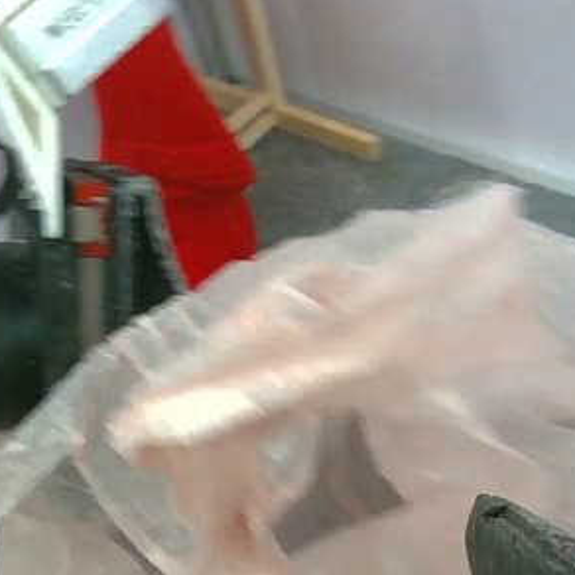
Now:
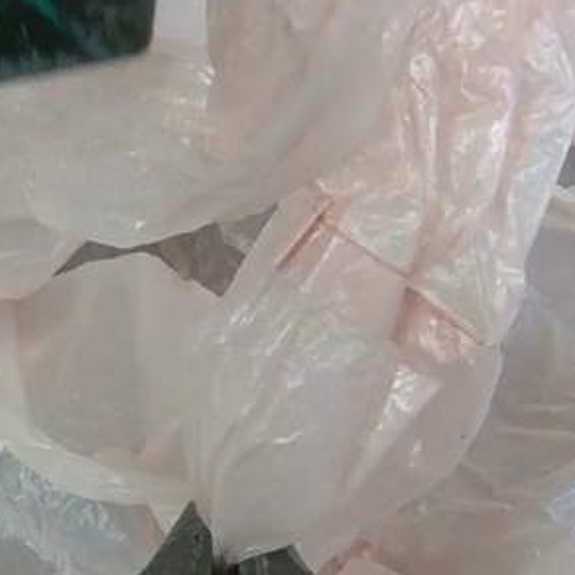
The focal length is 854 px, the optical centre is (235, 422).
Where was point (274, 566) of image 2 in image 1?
on the gripper
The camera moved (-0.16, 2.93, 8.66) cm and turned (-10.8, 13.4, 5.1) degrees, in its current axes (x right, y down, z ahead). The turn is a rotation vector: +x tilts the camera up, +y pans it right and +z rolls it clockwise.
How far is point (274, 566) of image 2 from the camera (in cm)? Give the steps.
In image 1: it moves with the camera, so can't triangulate
Depth ≈ 11.0 cm
